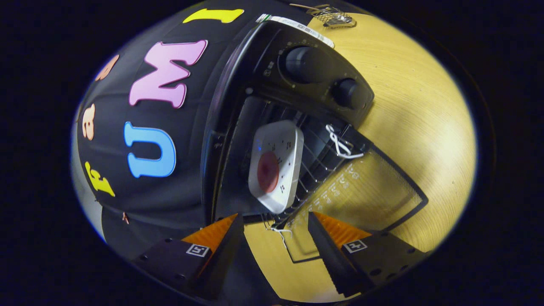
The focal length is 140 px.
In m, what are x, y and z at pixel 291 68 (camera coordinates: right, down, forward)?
(0.012, -0.077, 0.082)

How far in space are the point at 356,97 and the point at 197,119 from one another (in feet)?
1.954

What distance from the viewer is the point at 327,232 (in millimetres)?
98

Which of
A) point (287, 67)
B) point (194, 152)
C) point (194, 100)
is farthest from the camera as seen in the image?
point (194, 152)

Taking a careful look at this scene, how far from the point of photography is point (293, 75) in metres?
0.088

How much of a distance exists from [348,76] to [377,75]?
12.4cm

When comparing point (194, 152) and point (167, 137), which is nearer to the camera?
point (167, 137)

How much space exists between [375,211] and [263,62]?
0.238 meters

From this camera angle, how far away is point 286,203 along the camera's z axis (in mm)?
199

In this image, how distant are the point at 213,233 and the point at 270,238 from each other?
13.67 inches

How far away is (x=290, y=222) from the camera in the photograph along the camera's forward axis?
0.302m

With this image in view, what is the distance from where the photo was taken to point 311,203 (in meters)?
0.260

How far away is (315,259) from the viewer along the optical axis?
0.709 feet

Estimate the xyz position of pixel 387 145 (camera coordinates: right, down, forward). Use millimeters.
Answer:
(156, -22, 148)

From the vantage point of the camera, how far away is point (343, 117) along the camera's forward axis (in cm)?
14.3

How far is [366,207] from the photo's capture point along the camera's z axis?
6.45 inches

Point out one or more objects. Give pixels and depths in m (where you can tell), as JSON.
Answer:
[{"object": "black toaster oven", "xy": [297, 85], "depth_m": 0.097}, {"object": "white square plate", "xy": [276, 163], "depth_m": 0.222}, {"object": "wooden table", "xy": [429, 127]}]

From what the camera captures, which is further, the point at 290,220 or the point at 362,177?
the point at 290,220
